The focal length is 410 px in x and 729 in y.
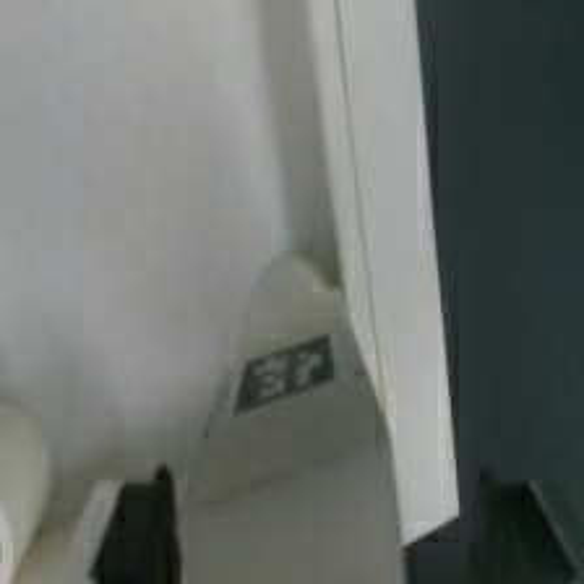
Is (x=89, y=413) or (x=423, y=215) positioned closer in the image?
(x=423, y=215)

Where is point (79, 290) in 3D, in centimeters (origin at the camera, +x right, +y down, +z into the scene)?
(-7.8, 0.1, 15.0)

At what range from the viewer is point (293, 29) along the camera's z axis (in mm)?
138

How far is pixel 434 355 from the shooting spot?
13.3 cm

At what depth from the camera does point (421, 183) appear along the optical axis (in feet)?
0.402

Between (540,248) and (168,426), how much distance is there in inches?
5.85

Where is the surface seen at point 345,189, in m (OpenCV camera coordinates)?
(0.015, -0.016, 0.122)

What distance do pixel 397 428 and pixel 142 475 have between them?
0.099 meters

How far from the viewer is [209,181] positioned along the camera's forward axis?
0.146 metres

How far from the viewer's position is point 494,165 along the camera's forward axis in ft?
0.497

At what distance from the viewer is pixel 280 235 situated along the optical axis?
0.150 m

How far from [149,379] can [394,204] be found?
97mm

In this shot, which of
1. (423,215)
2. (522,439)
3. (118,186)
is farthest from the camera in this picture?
(522,439)

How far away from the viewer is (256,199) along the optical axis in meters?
0.148

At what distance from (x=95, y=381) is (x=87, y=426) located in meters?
0.011

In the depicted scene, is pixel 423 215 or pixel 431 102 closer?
pixel 423 215

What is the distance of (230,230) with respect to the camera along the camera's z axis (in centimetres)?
14.9

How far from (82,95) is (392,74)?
10.1cm

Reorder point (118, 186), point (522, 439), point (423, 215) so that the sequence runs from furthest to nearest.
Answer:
point (522, 439) > point (118, 186) > point (423, 215)

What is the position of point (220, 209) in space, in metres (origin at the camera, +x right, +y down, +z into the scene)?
(-0.027, -0.016, 0.148)

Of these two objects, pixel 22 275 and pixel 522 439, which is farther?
pixel 522 439

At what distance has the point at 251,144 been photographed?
0.473 ft

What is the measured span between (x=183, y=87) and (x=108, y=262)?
0.045 meters
